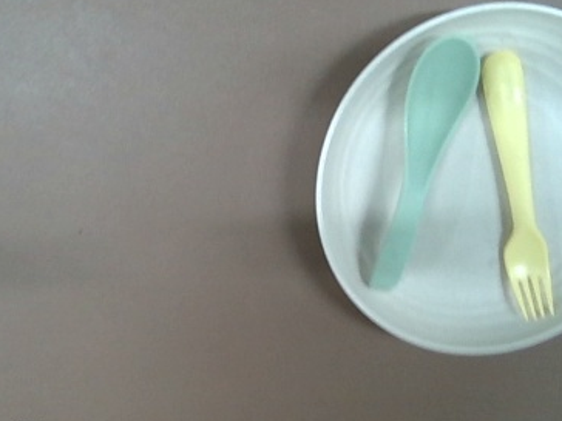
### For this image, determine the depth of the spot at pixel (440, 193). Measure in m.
The spot at pixel (440, 193) sits about 0.363 m away.

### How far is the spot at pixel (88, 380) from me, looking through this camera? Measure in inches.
Somewhere near 14.7 in.

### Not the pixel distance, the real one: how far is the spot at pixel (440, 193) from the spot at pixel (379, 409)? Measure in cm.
About 14.7 cm.

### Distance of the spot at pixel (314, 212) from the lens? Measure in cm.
36.1 cm from the camera.

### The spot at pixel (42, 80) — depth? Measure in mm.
334 mm from the camera.

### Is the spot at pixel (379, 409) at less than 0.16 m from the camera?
no

